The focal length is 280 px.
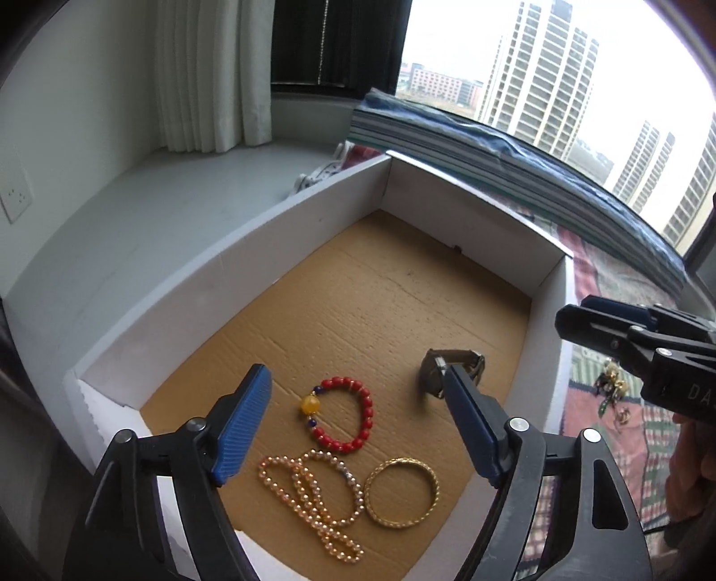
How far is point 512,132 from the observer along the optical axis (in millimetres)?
561

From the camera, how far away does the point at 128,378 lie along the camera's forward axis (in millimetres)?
173

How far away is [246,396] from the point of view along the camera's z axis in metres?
0.09

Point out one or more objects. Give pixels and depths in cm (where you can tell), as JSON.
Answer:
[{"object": "dark watch", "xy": [452, 371], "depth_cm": 10.4}, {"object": "folded striped blanket", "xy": [492, 148], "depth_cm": 49.3}, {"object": "gold bangle", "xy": [402, 492]}, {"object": "pearl necklace", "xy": [313, 496]}, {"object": "red bead bracelet", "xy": [345, 414]}, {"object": "white curtain", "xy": [210, 76]}]

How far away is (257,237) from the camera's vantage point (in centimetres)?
24.3

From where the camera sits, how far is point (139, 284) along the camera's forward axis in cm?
30.3

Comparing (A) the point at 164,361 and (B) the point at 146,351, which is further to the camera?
(A) the point at 164,361

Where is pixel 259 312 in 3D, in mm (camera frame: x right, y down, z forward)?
(-105, 18, 290)

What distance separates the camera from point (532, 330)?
11.84 inches

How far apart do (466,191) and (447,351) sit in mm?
219

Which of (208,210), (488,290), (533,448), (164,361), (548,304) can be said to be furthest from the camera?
(208,210)

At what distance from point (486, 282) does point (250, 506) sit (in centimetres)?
39.3

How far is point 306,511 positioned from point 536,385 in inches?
9.00

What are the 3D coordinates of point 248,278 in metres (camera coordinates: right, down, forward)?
(-0.110, -0.018, 0.268)

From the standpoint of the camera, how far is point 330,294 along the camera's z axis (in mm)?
319

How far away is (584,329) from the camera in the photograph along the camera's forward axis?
9.9 cm

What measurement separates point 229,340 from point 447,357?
22.4 cm

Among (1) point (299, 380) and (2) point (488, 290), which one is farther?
(2) point (488, 290)
